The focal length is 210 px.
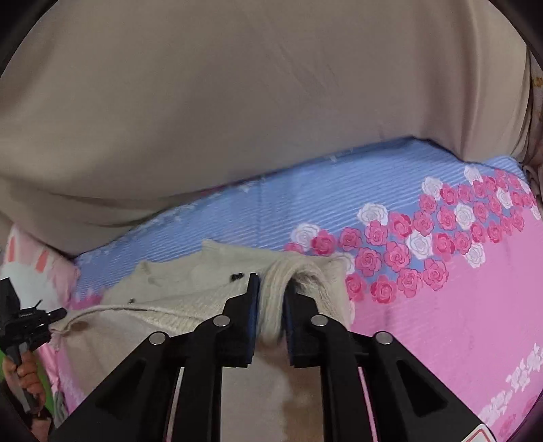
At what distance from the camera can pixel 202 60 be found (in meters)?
0.131

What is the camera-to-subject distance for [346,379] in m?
0.046

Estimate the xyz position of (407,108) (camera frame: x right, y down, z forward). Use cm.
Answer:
(17.6, -15.4, 19.6)

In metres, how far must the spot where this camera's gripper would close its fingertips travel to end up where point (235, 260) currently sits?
0.155

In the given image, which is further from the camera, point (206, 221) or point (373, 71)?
point (206, 221)

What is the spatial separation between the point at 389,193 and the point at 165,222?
1.263ft

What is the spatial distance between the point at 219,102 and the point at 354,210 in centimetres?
20.2

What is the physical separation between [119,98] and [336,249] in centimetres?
29.1

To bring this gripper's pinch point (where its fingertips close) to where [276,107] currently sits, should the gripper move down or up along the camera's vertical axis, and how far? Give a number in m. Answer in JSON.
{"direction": "up", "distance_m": 0.165}

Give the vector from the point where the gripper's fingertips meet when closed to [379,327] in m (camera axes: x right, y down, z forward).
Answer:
(0.112, 0.066, 0.052)

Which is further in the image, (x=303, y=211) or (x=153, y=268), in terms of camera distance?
(x=153, y=268)

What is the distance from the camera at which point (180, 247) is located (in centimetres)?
33.0

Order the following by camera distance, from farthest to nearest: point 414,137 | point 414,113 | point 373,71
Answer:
point 414,137 → point 414,113 → point 373,71

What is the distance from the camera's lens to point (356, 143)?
26.1 centimetres

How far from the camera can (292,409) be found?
15.0 cm

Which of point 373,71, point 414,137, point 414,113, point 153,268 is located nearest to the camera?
point 373,71

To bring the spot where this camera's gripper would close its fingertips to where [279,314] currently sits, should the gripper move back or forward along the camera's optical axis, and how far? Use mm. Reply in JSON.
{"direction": "back", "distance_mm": 34}

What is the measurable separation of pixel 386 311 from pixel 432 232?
11.2 centimetres

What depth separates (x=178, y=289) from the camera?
10.98 inches

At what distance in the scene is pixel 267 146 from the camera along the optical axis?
10.11 inches

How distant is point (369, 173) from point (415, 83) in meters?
0.147

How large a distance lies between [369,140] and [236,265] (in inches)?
9.92

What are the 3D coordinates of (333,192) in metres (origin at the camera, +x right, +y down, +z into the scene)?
(0.083, -0.049, 0.273)

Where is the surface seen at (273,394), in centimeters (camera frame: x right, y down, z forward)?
(0.2, 16.7, 16.5)

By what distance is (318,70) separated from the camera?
6.18 inches

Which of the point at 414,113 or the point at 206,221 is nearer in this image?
the point at 414,113

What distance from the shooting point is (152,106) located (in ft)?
0.523
